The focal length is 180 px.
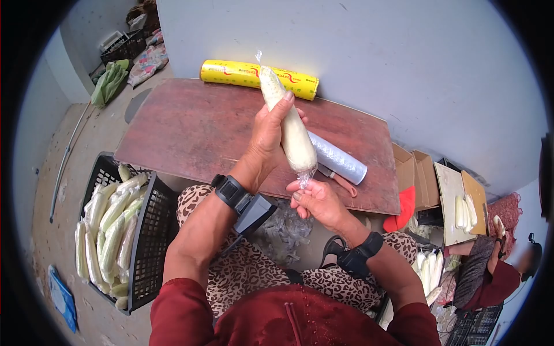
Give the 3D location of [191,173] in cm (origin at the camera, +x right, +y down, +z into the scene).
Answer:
(-24.2, -1.2, 42.5)

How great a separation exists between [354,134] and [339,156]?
0.587ft

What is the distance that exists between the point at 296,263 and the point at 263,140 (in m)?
0.568

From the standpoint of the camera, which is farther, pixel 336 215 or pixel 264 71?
pixel 336 215

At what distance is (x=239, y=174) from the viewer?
258 millimetres

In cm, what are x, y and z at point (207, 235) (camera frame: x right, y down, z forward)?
(-11.2, 8.4, 23.6)

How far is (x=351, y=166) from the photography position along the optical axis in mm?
443

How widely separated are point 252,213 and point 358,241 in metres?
0.190

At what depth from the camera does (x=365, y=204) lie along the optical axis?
478 mm

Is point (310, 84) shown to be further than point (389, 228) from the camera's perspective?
No

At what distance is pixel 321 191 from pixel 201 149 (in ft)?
1.140

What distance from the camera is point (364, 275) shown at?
267mm

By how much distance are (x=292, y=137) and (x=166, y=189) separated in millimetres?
675

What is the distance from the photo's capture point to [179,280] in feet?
0.577

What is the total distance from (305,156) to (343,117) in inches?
15.47

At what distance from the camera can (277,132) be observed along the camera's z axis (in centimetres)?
25.8

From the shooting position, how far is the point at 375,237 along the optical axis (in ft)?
0.907

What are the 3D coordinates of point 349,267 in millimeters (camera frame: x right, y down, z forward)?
(114, 155, 266)

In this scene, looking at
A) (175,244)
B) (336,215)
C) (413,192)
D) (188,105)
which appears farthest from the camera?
(413,192)

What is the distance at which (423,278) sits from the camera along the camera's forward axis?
441 millimetres

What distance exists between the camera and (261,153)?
0.258 m

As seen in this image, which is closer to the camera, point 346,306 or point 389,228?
point 346,306

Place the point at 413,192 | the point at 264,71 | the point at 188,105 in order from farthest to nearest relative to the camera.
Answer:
the point at 413,192
the point at 188,105
the point at 264,71
